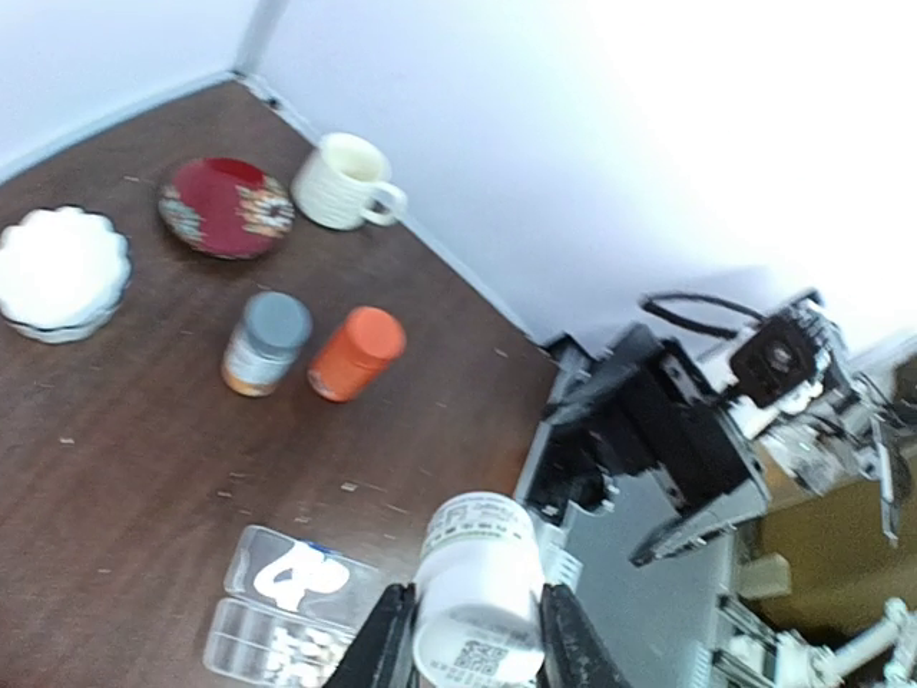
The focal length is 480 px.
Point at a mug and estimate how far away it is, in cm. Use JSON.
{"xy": [335, 189], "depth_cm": 54.1}
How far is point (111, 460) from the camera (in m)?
0.325
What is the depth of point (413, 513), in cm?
48.6
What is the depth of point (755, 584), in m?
2.186
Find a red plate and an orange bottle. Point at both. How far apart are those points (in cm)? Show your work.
Red plate: at (231, 211), depth ≈ 50.1 cm
Orange bottle: at (367, 343), depth ≈ 41.7 cm
Difference in the image plane ≈ 24.8 cm
Depth difference = 50.1 - 41.7 = 8.4 cm
Distance = √(difference in the image plane² + depth difference²) = √(24.8² + 8.4²) = 26.2 cm
